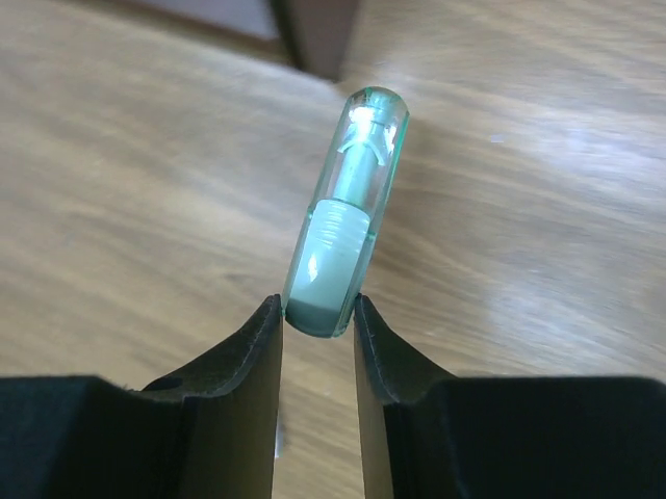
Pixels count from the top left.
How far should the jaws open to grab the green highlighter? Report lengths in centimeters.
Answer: approx. 2.4 centimetres
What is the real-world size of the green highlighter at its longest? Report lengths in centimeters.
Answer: approx. 8.3 centimetres
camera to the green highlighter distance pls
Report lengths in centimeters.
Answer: approx. 12.8 centimetres
